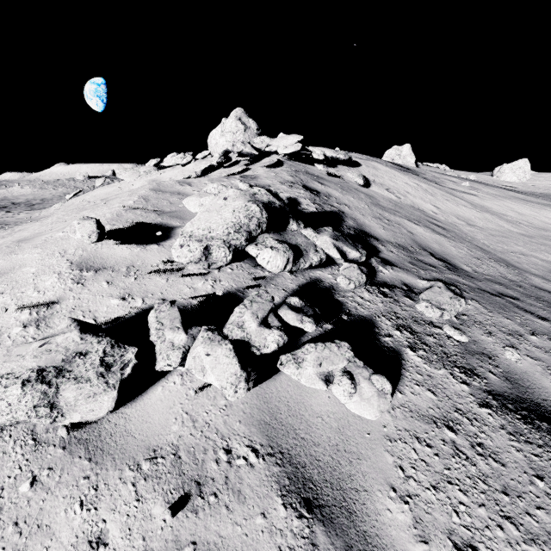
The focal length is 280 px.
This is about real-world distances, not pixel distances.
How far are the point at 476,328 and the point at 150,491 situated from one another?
4.12 m

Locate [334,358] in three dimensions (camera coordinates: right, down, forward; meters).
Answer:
(0.53, 0.75, 2.48)

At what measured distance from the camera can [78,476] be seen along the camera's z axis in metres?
1.83

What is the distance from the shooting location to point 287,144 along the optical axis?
11625mm

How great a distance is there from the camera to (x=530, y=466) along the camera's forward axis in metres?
2.26

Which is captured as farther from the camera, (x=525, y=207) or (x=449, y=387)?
(x=525, y=207)

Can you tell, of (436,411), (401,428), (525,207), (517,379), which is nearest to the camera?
(401,428)

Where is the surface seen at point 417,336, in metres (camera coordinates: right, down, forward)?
(1.77, 0.75, 3.43)

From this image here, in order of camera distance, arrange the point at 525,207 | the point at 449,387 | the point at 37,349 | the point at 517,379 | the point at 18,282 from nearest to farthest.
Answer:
the point at 37,349, the point at 449,387, the point at 517,379, the point at 18,282, the point at 525,207

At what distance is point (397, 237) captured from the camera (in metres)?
6.57

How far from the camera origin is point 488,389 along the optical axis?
2.88 metres

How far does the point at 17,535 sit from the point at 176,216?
15.7 feet

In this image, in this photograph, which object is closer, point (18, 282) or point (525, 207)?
point (18, 282)

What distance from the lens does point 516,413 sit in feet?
8.77

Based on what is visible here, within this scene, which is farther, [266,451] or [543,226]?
[543,226]

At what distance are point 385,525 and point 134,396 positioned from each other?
6.71 ft

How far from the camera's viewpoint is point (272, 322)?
9.00 ft

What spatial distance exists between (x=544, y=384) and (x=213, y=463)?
361 centimetres

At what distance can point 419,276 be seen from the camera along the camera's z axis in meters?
4.88

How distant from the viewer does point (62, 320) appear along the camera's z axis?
2.88 metres

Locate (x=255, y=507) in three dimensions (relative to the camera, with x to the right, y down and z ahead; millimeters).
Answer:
(-131, 1498, 1778)

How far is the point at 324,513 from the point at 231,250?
2.46 meters

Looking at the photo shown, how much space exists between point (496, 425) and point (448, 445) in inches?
24.6
